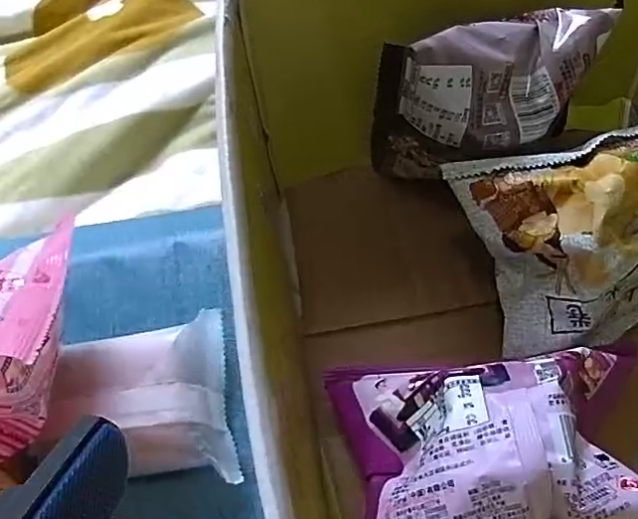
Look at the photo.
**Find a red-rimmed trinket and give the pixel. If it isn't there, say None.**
None

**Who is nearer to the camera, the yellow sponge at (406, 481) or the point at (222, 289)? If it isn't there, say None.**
None

**Range to the point at (238, 486), in mm? No need to be exact.**
Roughly 286 mm from the viewpoint.

**Where in the image do you see the dark brown bag, and how far from the camera (in mm)? If it isn't there, say None.**
(488, 89), 270 mm

**Compared with the point at (37, 53), is the point at (74, 246) farther from the camera?**
no

